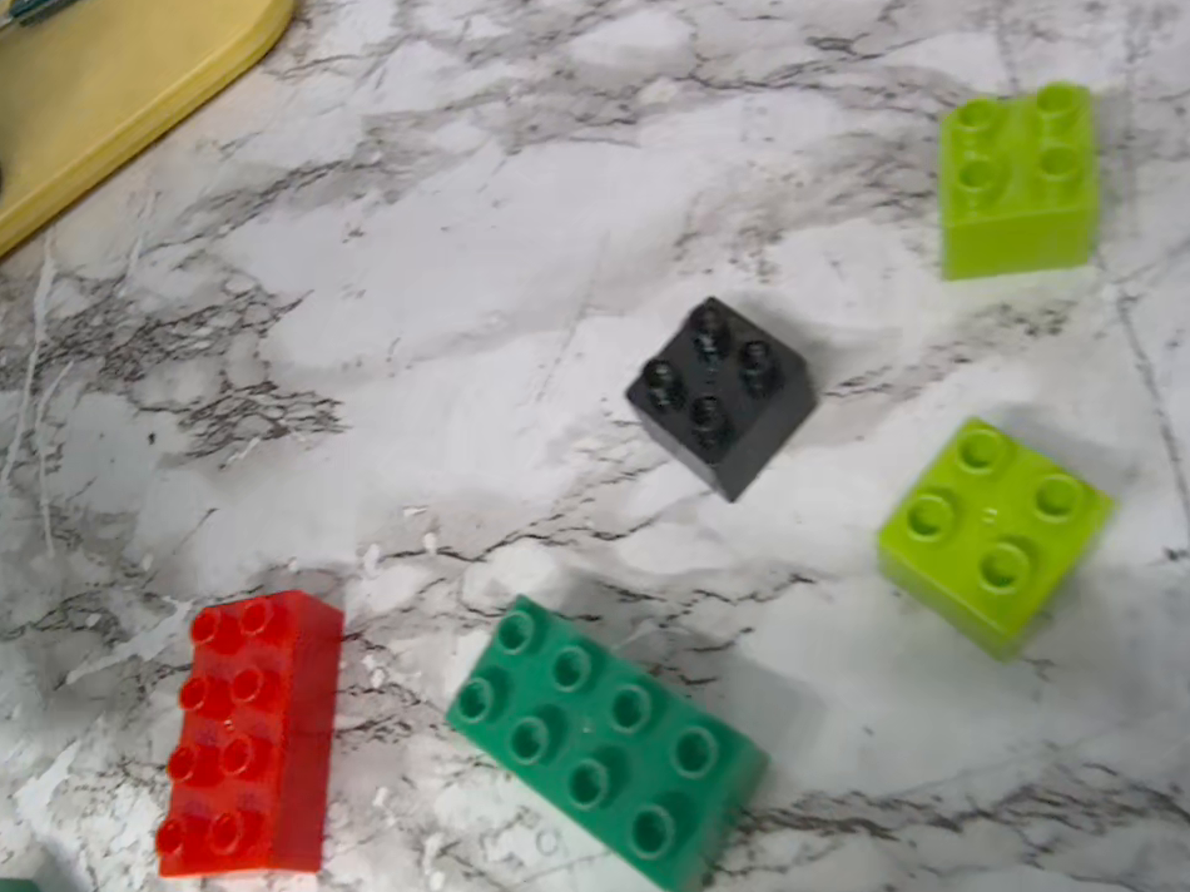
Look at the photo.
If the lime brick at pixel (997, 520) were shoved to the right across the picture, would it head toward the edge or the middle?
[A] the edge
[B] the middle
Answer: [A] the edge
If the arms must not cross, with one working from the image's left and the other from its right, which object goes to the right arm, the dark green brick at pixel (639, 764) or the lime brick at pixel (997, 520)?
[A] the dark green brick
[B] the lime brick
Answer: [B] the lime brick
